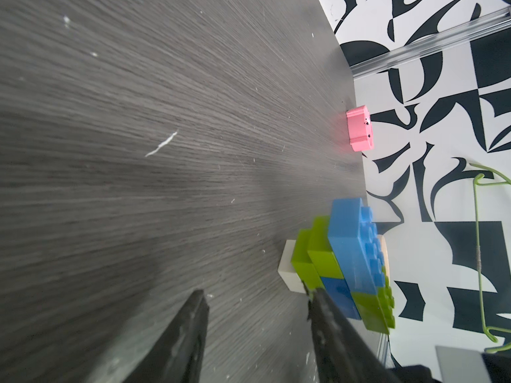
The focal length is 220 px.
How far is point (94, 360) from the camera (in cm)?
8.1
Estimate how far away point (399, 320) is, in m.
0.664
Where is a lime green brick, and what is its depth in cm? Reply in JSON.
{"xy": [320, 252], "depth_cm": 14.7}
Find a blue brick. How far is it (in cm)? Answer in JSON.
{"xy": [354, 241], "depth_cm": 13.1}
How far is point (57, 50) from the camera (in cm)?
8.2
